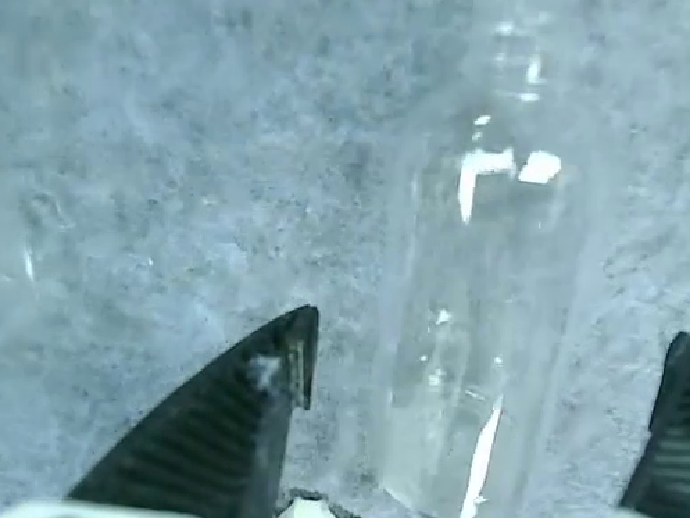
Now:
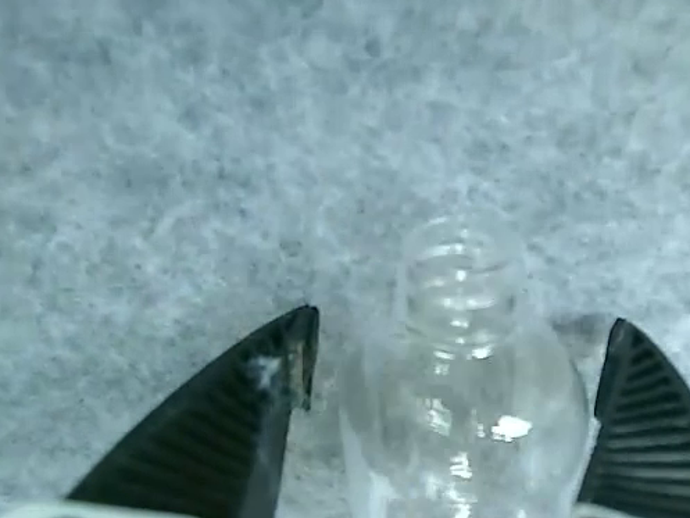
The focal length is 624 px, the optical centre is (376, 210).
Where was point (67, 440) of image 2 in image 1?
[343, 14]
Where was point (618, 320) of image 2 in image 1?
on the gripper
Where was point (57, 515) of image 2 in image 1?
on the gripper
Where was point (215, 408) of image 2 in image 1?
on the gripper
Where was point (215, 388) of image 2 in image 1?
on the gripper
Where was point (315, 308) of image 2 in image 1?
on the gripper
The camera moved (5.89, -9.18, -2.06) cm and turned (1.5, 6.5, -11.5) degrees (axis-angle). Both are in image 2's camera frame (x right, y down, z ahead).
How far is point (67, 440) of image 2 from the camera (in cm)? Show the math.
In image 1: (343, 14)
Lens distortion: small
Without the rotation = (343, 14) rotated by (-1.5, -6.5, 11.5) degrees = (311, 20)
Disparity in y = 20 − 440 = -420 px
Pixels from centre = 20 − 210 = -190 px
Depth = (focal length × move down − pixels from centre × move ahead) ÷ disparity = (624 × (-9.18) − (-190) × (-2.06)) ÷ (-420) = (-5728.32 − 391.4) ÷ (-420) = -6119.72 ÷ (-420) = 14.6 cm
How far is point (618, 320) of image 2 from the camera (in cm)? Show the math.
In image 1: it moves with the camera, so can't triangulate
Depth by eye ≈ 11.8 cm
